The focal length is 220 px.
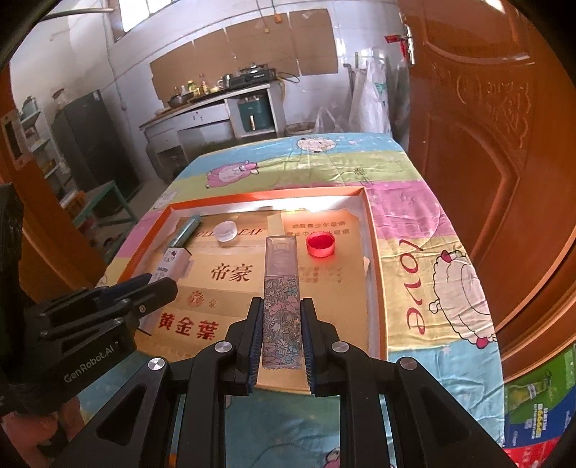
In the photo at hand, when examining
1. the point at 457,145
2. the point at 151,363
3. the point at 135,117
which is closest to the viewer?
the point at 151,363

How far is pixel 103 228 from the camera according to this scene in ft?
5.405

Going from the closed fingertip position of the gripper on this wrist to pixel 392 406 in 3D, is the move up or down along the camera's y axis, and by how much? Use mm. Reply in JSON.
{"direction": "down", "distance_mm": 21}

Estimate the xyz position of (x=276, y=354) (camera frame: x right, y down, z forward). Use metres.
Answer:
(-0.004, 0.054, 0.101)

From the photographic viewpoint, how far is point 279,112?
1.503 m

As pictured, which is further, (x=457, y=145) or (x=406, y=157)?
(x=457, y=145)

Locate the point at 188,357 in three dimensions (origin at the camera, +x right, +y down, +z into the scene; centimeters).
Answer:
(-9.2, 10.6, 17.9)

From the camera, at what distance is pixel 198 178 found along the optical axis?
0.461m

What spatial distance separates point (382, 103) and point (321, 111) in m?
0.371

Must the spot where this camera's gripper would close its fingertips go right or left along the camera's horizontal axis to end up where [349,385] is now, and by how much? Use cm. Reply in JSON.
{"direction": "right", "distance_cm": 2.0}

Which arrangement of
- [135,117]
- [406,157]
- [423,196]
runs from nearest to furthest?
[423,196], [406,157], [135,117]

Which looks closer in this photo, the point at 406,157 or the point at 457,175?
the point at 406,157

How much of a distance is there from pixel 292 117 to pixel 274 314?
6.624ft

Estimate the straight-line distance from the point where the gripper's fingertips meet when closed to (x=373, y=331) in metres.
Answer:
0.087

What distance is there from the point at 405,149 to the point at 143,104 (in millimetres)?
2589

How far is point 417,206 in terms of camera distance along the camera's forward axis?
0.263 m

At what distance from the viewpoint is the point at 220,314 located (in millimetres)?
206

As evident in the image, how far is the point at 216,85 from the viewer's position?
5.173 feet

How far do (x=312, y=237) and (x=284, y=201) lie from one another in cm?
7.9

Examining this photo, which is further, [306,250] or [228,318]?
[306,250]

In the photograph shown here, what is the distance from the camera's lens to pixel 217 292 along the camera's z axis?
223mm

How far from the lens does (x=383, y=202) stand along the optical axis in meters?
0.284

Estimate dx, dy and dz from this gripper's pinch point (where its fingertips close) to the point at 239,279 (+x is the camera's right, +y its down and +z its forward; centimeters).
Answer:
(-4.7, -0.2, 9.9)

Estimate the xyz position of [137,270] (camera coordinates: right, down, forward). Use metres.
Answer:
(-0.203, 0.033, 0.258)

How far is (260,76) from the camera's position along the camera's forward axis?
1160 mm

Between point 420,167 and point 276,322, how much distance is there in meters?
0.943

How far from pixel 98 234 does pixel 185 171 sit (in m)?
1.844
